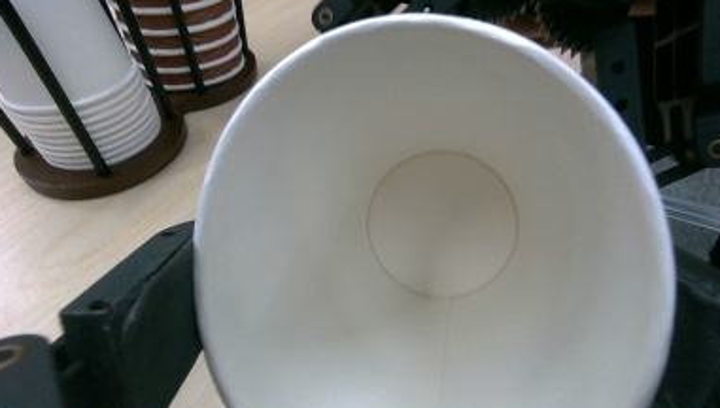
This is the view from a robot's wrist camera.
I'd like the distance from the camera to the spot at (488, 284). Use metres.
0.105 metres
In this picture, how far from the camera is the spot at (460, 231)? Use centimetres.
10.7 centimetres
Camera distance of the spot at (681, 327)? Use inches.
2.4 inches
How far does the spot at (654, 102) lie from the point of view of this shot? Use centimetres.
10.5 centimetres
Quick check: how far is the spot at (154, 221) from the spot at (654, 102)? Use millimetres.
243 millimetres
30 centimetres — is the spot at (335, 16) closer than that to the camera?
Yes
